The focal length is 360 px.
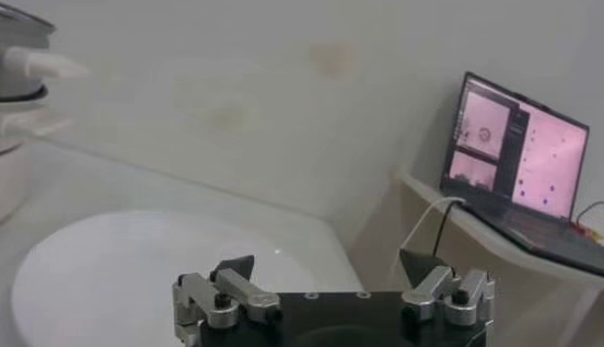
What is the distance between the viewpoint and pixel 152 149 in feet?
2.277

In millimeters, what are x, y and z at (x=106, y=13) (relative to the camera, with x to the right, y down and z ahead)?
(-336, -275, 628)

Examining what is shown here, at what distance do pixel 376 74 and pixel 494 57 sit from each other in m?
0.276

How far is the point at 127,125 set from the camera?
2.214ft

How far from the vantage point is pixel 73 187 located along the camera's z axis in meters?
0.543

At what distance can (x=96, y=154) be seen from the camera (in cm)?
67.7

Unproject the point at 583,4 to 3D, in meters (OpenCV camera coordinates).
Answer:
(0.630, -0.376, 0.782)

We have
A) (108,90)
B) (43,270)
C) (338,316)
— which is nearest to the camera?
(338,316)

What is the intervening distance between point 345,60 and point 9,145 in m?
0.555

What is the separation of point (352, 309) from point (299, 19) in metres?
0.635

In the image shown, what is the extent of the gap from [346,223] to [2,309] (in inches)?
24.61

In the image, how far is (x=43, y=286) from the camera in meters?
0.319

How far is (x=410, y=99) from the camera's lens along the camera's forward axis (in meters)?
0.770

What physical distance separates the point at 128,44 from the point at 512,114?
784mm

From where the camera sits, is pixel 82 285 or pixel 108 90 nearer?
pixel 82 285

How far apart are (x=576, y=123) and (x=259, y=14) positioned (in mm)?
760

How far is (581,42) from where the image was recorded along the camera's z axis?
31.73 inches

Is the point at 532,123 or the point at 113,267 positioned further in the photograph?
the point at 532,123

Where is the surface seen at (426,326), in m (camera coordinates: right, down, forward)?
(0.050, 0.062, 0.143)

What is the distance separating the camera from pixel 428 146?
810 millimetres

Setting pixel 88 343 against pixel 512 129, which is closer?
pixel 88 343

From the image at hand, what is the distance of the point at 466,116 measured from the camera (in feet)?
2.425

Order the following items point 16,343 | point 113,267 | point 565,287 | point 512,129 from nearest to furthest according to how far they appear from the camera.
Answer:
point 16,343
point 113,267
point 512,129
point 565,287
